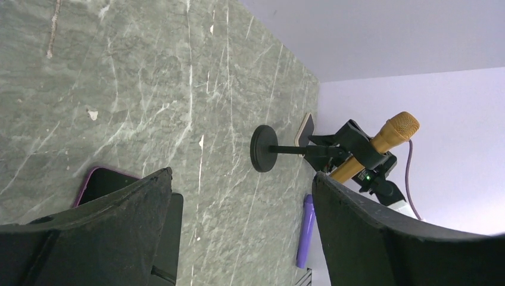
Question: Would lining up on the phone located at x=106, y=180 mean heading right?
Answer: No

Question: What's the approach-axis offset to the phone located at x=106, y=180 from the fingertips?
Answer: Roughly 6.7 centimetres.

